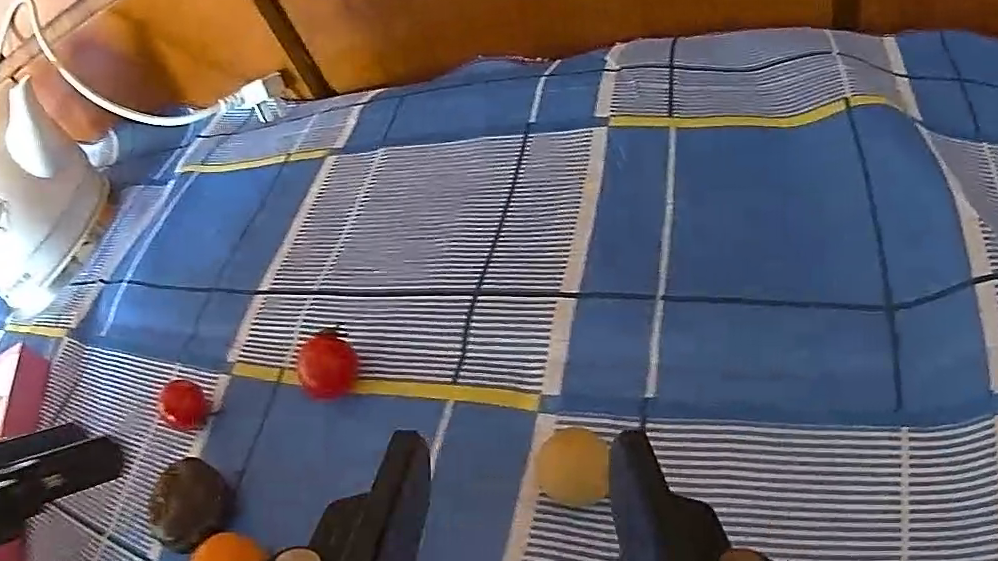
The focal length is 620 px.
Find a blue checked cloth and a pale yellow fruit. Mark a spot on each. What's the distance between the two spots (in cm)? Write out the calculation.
Blue checked cloth: pixel (978, 318), depth: about 17.5 cm
Pale yellow fruit: pixel (572, 462), depth: about 19.7 cm
Gap in the image plane: about 15.4 cm
Depth gap = 19.7 - 17.5 = 2.2 cm
Straight-line distance = sqrt(gap in the image plane^2 + depth gap^2) = sqrt(15.4^2 + 2.2^2) = 15.6 cm
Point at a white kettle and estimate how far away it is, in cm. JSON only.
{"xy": [0, 183], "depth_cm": 34.4}
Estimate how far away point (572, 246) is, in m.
0.273
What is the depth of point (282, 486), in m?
0.242
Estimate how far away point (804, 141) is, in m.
0.269
